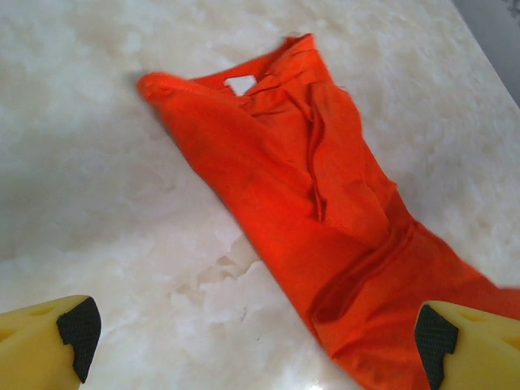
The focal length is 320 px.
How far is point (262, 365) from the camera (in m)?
0.23
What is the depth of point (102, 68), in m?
0.26
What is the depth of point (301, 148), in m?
0.29
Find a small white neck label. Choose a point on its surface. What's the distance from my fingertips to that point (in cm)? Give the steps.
Where the fingertips would meet: pixel (257, 314), depth ≈ 9.4 cm
Small white neck label: pixel (240, 84), depth ≈ 30.2 cm
Forward = object depth - fingertip depth = 30.2 - 9.4 = 20.8 cm
Right of the fingertips ≈ -1.4 cm
Down from the fingertips ≈ -14.1 cm
Total distance = √(forward² + right² + down²) = √(20.8² + (-1.4)² + (-14.1)²) = 25.2 cm
